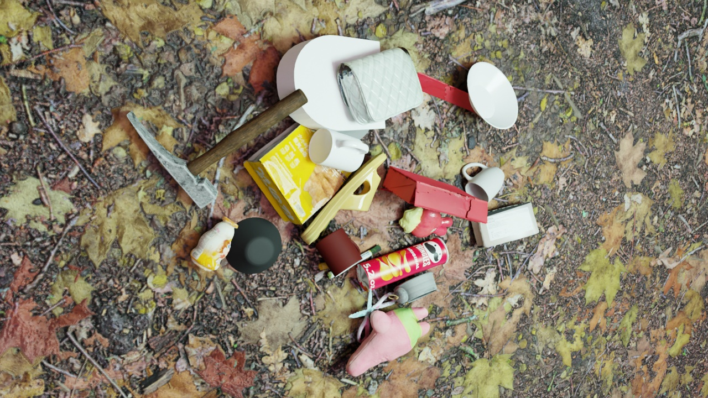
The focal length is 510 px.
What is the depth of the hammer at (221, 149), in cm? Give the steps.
Edge pixels: (184, 191), (300, 89)
Actual size across the line of sight ≈ 28.6 cm
Size in the image = √((300 − 184)² + (191 − 89)²) = 154 px
Depth = focal length × actual size / size in the image = 510 × 28.6 / 154 = 94.7 cm
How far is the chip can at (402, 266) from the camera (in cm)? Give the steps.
Edge pixels: (357, 279), (446, 246)
Actual size across the line of sight ≈ 22.8 cm
Size in the image = √((446 − 357)² + (279 − 246)²) = 95 px
Depth = focal length × actual size / size in the image = 510 × 22.8 / 95 = 122.4 cm
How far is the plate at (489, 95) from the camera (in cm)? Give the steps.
Edge pixels: (472, 65), (511, 127)
Actual size across the line of sight ≈ 17.8 cm
Size in the image = √((511 − 472)² + (127 − 65)²) = 73 px
Depth = focal length × actual size / size in the image = 510 × 17.8 / 73 = 124.4 cm
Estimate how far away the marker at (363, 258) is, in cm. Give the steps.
Edge pixels: (328, 277), (380, 247)
Actual size across the line of sight ≈ 14.1 cm
Size in the image = √((380 − 328)² + (277 − 247)²) = 60 px
Depth = focal length × actual size / size in the image = 510 × 14.1 / 60 = 119.8 cm
